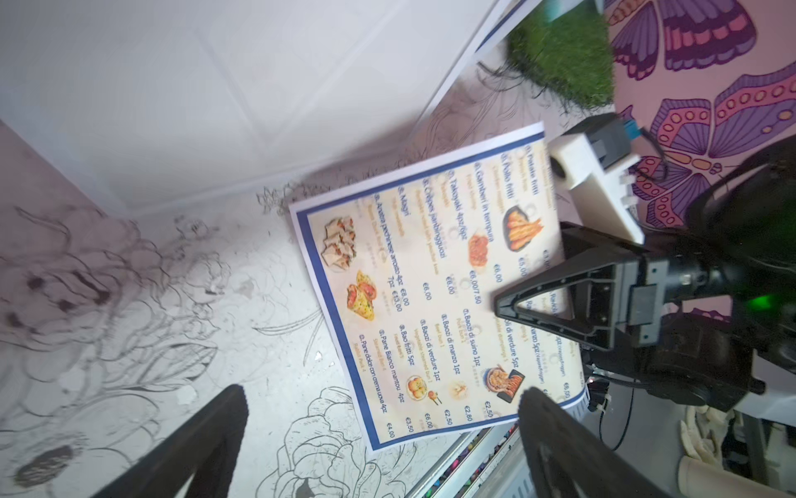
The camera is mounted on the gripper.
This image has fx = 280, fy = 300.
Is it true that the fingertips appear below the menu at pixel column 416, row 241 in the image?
yes
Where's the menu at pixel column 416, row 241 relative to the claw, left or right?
right
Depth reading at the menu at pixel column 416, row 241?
about 20.7 cm
